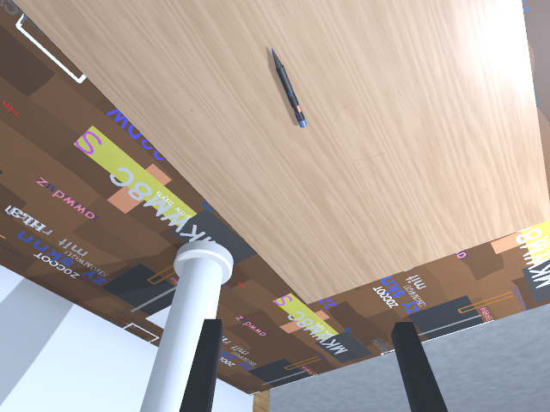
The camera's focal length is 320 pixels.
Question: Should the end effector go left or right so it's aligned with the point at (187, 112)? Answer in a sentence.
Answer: Measured against the claw, the point at (187, 112) lies left.

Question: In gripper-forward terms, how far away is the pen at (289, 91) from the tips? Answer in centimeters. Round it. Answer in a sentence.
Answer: The approach-axis offset between the TCP and the pen at (289, 91) is 27 cm.

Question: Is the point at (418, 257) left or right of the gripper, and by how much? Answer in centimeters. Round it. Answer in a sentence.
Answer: The lateral move that lines the hand up with the point at (418, 257) is 20 cm right.

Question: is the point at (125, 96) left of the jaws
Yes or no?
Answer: yes

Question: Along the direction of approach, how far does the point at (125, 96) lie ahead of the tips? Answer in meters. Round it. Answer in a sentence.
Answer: Depth-wise, along the approach, the point at (125, 96) lies in front of the fingers by 0.27 m.

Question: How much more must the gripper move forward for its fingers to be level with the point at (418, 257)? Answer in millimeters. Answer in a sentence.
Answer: The forward offset of the point at (418, 257) from the gripper's fingertips along the approach axis is 275 mm.

